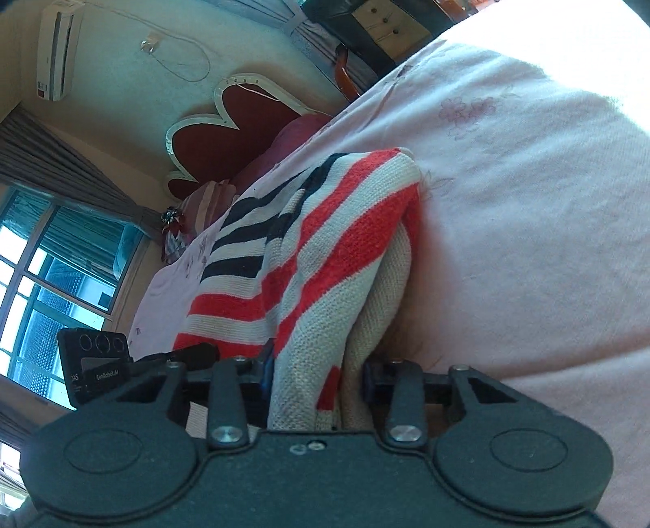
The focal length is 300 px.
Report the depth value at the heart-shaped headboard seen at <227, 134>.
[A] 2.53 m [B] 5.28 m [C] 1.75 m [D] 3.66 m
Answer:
C
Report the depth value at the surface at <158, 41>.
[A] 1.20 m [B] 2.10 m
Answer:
A
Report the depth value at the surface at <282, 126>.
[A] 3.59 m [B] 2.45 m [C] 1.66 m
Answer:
C
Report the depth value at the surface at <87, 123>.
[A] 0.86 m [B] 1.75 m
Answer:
B
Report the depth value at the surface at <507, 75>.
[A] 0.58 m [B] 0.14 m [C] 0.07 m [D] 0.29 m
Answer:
B
